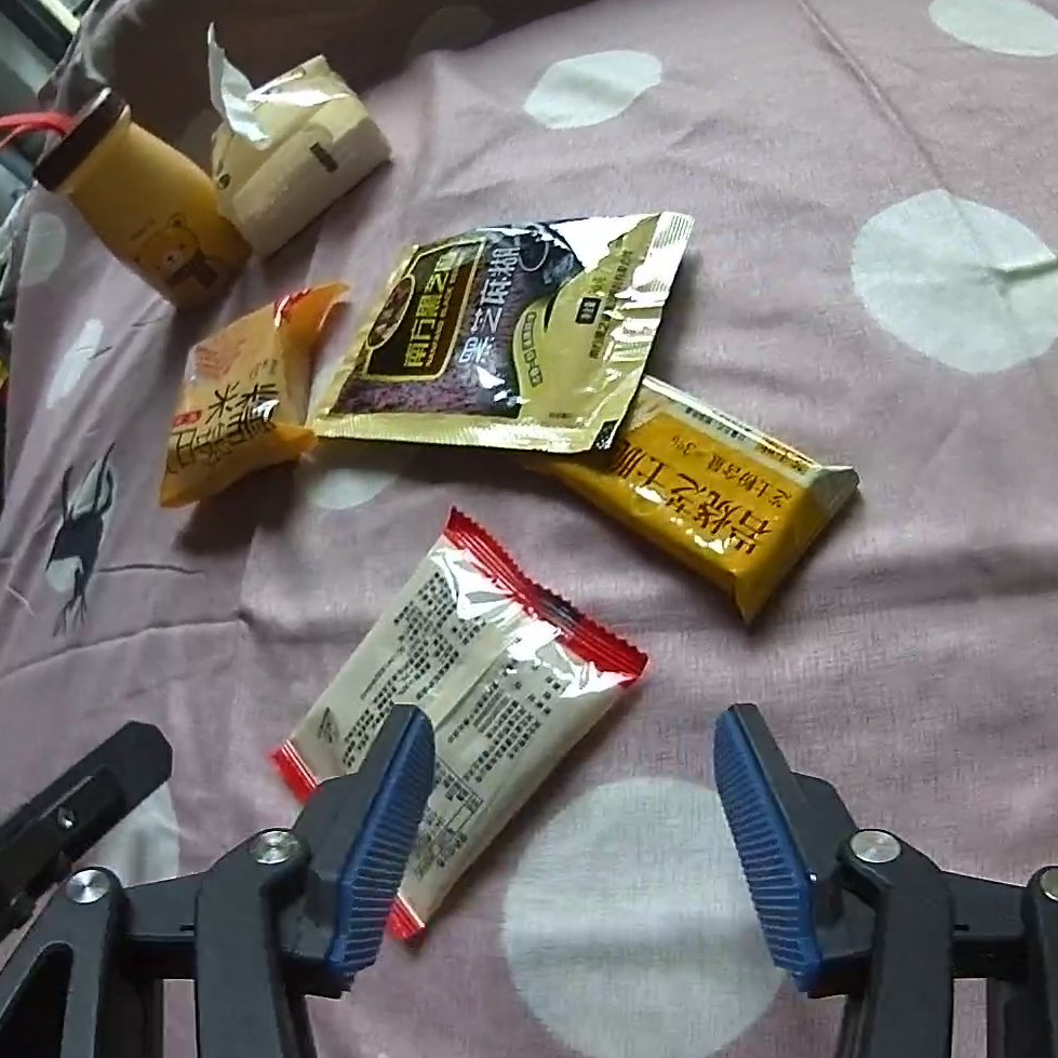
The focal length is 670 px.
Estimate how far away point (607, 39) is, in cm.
27.3
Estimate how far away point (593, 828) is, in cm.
14.7
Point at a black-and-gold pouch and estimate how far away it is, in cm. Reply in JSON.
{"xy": [508, 338], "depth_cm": 20.1}
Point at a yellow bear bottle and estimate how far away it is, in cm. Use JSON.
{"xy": [151, 219], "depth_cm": 26.7}
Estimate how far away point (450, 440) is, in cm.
19.5
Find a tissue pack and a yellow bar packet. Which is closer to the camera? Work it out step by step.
Tissue pack: at (303, 155), depth ≈ 26.8 cm
Yellow bar packet: at (713, 500), depth ≈ 15.5 cm
Depths: 15.5 < 26.8
Answer: yellow bar packet
